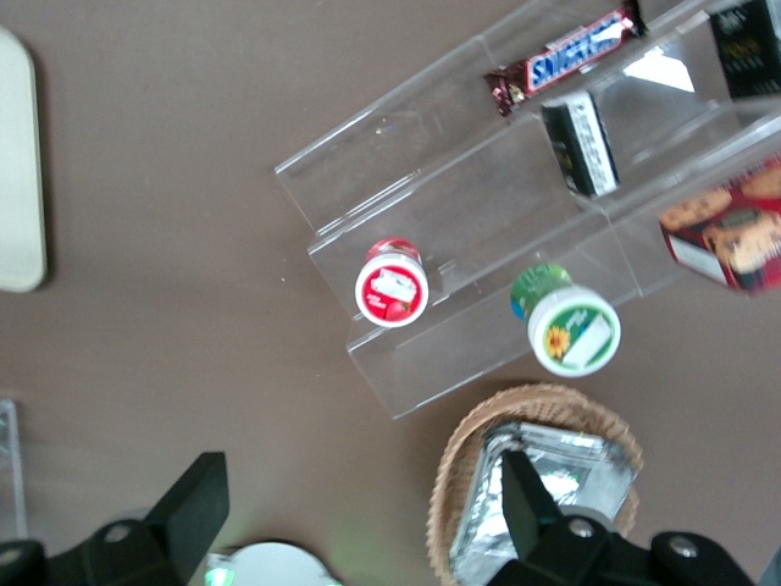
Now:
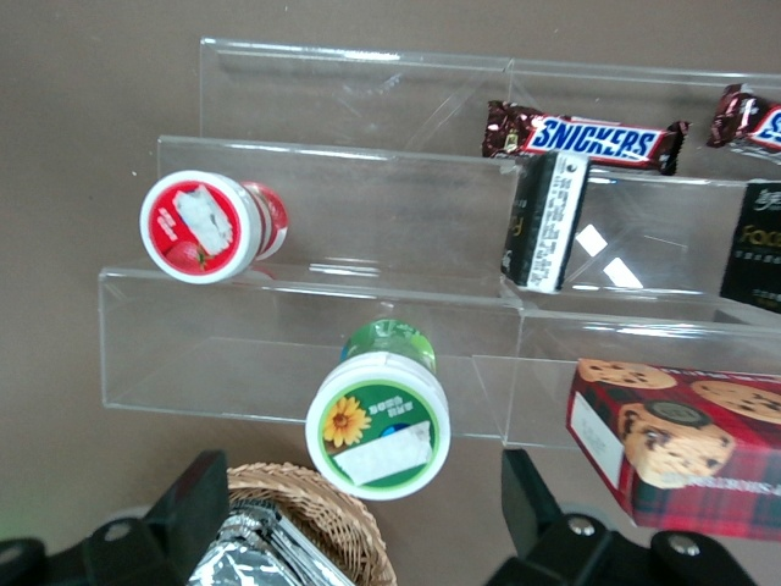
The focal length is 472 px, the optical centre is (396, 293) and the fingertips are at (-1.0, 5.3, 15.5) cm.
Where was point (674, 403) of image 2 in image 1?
[734, 213]
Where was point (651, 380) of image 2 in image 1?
[713, 205]
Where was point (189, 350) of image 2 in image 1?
[423, 359]
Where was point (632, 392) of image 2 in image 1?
[705, 223]
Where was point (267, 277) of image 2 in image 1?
[435, 291]
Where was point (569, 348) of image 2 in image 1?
[647, 211]
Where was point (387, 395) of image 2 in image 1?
[570, 315]
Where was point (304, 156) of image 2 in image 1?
[400, 203]
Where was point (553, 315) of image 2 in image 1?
[626, 201]
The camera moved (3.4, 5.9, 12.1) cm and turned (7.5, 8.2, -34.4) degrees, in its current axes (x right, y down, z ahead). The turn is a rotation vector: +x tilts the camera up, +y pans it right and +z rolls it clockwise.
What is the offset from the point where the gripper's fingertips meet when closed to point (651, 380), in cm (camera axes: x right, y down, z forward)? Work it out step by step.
Match in image 1: (713, 205)
Lens distortion: small
Corrected for the turn = (713, 205) rotated by (-7.5, -8.2, 34.4) degrees = (606, 430)
Parallax in y = 430 − 380 = 50 px
Pixels from centre = 430 − 293 = 137 px
Depth = (focal length × move down − pixels from centre × move ahead) / parallax = (472 × 5.9 − 137 × 12.1) / 50 = (2784.8 − 1657.7) / 50 = 1127.1 / 50 = 22.5 cm
Right of the camera = (x − centre x) × depth / focal length = (651 − 396) × 22.5 / 472 = 12.2 cm
Down from the camera = (y − centre y) × depth / focal length = (380 − 293) × 22.5 / 472 = 4.1 cm
From the fingertips = (right, down, depth) − fingertips = (12.2, 4.1, 22.5) − (-1.0, 5.3, 15.5) = (13.2, -1.2, 7.0) cm
If I closed now, would that point be between the fingertips? no
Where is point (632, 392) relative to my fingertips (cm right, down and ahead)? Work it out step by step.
Match in image 1: (705, 223)
Lens distortion: small
Corrected for the turn = (705, 223) rotated by (-7.5, -8.2, 34.4) degrees = (592, 440)
Parallax in y = 440 − 392 = 48 px
Pixels from centre = 440 − 293 = 147 px
Depth = (focal length × move down − pixels from centre × move ahead) / parallax = (472 × 5.9 − 147 × 12.1) / 48 = (2784.8 − 1778.7) / 48 = 1006.1 / 48 = 21.0 cm
Right of the camera = (x − centre x) × depth / focal length = (632 − 396) × 21.0 / 472 = 10.5 cm
Down from the camera = (y − centre y) × depth / focal length = (392 − 293) × 21.0 / 472 = 4.4 cm
From the fingertips = (right, down, depth) − fingertips = (10.5, 4.4, 21.0) − (-1.0, 5.3, 15.5) = (11.5, -0.9, 5.5) cm
If I closed now, would that point be between the fingertips? no
